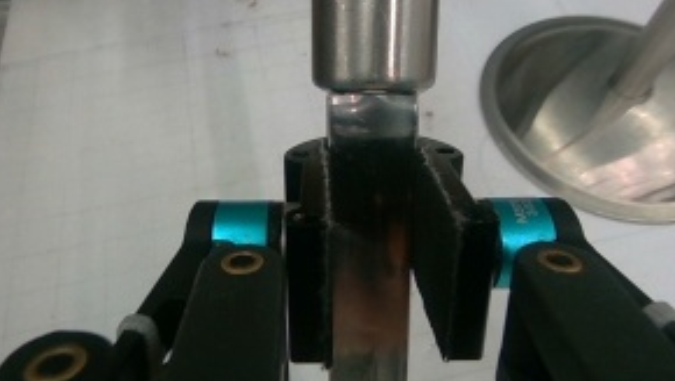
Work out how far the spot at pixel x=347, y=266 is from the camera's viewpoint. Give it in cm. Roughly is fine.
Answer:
Approx. 9 centimeters
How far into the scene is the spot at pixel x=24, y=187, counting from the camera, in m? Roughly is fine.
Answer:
Approx. 0.27 meters
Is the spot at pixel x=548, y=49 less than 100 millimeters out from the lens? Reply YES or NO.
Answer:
NO
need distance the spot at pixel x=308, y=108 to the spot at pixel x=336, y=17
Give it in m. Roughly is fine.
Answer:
Approx. 0.22 meters
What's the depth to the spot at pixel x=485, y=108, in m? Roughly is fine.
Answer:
Approx. 0.29 meters
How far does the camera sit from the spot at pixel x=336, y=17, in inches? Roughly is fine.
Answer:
Approx. 3 inches
